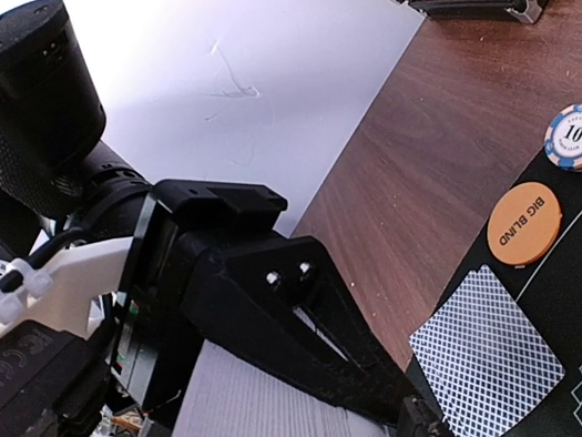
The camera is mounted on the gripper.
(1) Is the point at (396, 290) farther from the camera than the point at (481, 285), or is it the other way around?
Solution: the point at (396, 290)
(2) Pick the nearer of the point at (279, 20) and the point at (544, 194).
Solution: the point at (544, 194)
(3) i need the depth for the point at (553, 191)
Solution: 6.6 inches
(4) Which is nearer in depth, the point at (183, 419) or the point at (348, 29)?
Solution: the point at (183, 419)
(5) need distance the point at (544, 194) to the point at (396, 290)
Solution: 5.2 inches
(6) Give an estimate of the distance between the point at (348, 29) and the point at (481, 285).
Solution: 15.2 inches
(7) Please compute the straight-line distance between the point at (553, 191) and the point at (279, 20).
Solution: 15.7 inches
